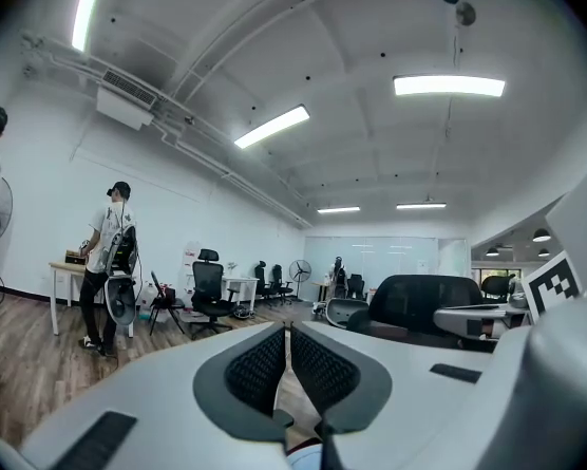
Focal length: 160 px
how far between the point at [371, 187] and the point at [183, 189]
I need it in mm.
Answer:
4748mm.
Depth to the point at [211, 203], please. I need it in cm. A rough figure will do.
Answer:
325cm.
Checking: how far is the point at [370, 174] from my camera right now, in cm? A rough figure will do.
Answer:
404cm.
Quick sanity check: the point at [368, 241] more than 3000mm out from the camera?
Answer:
Yep.
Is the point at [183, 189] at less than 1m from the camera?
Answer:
Nope.
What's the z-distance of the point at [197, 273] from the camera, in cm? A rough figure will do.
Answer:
211cm.
